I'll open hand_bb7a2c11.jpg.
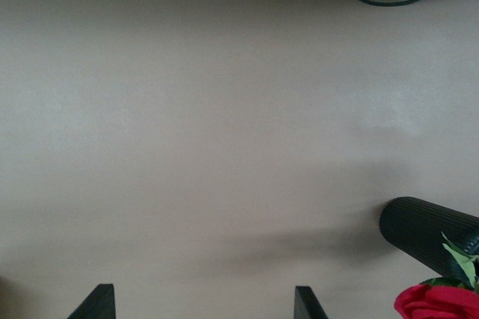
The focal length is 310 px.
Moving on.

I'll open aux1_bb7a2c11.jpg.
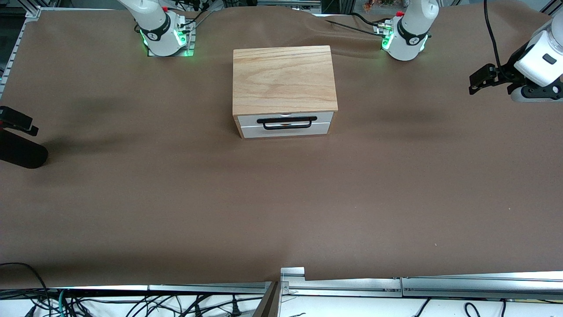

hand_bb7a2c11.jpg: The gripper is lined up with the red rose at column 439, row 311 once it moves 17.0 centimetres right and 4.5 centimetres down.
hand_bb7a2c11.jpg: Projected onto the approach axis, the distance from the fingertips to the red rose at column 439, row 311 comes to 5.6 centimetres.
